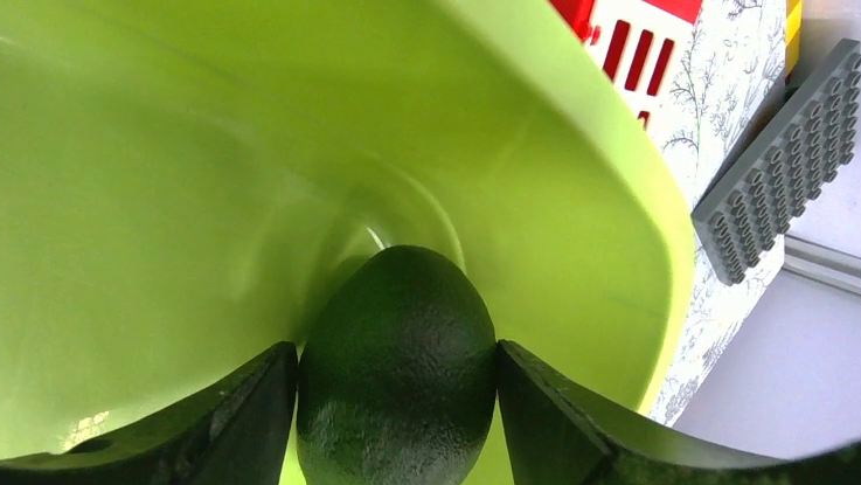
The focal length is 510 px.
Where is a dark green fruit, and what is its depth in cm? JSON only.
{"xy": [398, 456], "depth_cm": 11.9}
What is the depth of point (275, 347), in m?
0.130
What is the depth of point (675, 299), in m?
0.120
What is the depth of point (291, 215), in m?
0.134
